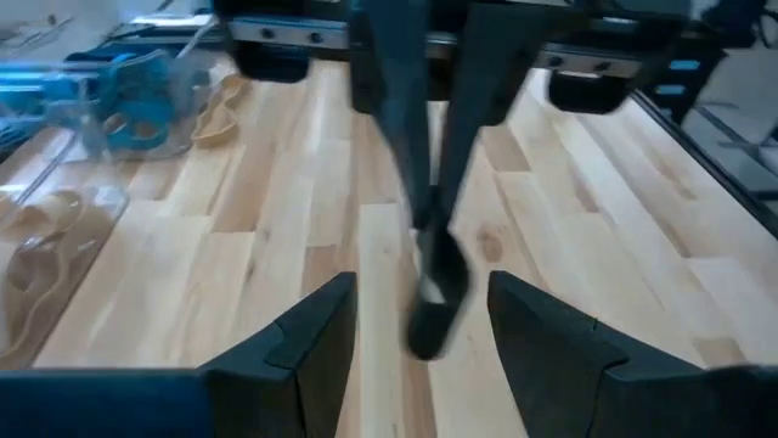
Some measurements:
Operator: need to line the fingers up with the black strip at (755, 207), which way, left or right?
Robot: Right.
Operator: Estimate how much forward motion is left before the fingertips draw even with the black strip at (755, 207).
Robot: Around 24.9 centimeters.
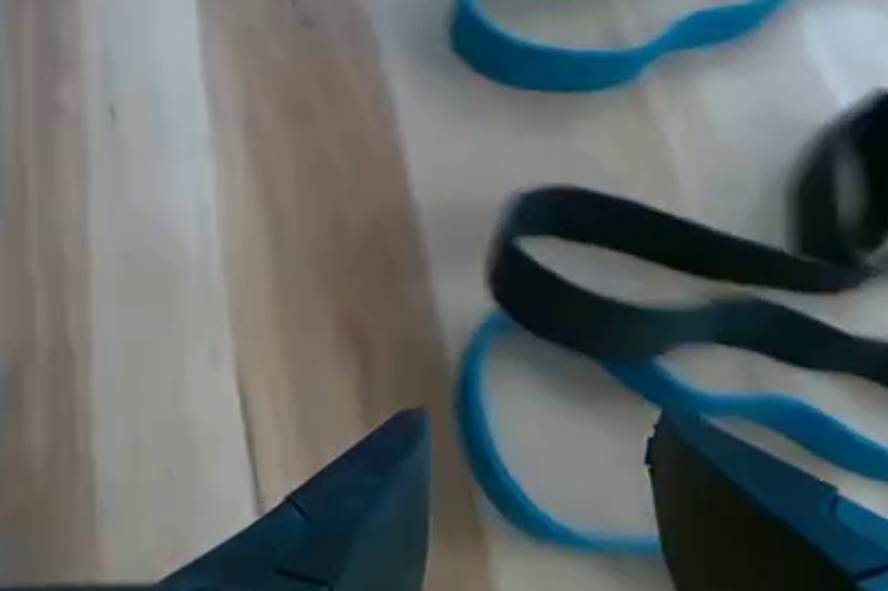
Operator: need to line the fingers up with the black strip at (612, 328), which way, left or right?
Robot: Right.
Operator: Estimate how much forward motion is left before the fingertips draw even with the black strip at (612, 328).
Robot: Around 4.4 centimeters.
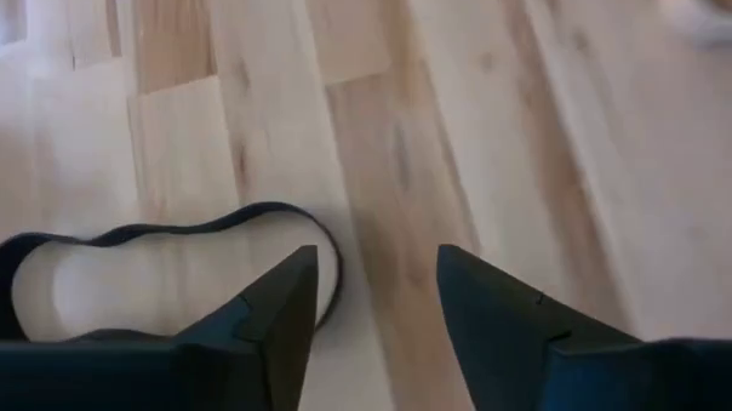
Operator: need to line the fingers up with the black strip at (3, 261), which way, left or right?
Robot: Left.
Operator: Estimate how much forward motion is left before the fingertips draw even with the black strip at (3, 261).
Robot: Around 4.7 centimeters.
